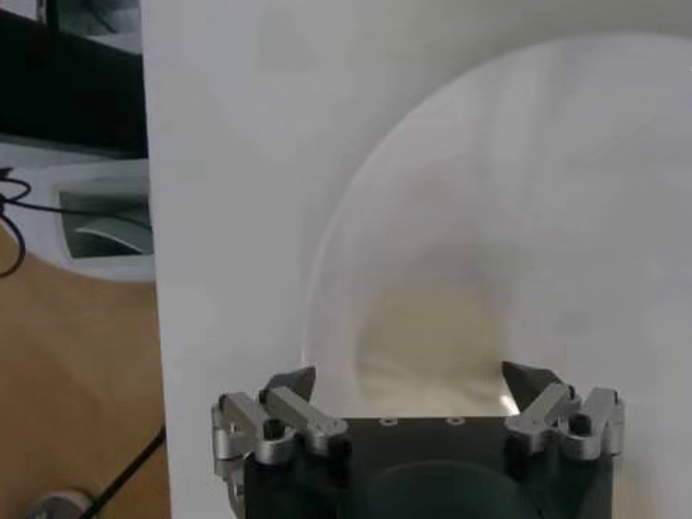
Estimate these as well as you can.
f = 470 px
Say whether the spot at [27, 69] sits closer to the lens than the spot at [599, 351] does.
A: Yes B: No
B
So how far away from us is the spot at [522, 57] in this picture?
A: 9.8 centimetres B: 21.9 centimetres C: 14.6 centimetres
B
camera to the spot at [651, 490] distance pls
A: 7.8 centimetres B: 40.4 centimetres C: 13.5 centimetres D: 23.4 centimetres
D
Taking depth into account, what's the distance between the spot at [362, 215] and the spot at [651, 490]?
A: 21.6 centimetres B: 6.8 centimetres C: 38.5 centimetres D: 12.2 centimetres
A
How far from the camera would you say the spot at [362, 215] is?
A: 40.6 centimetres B: 24.1 centimetres
B
Could you estimate how far the spot at [384, 188] is from the camera?
A: 4.1 centimetres B: 13.2 centimetres C: 23.9 centimetres D: 7.3 centimetres
C
the depth at the spot at [395, 368]?
A: 25.8 centimetres B: 16.3 centimetres C: 10.3 centimetres
A
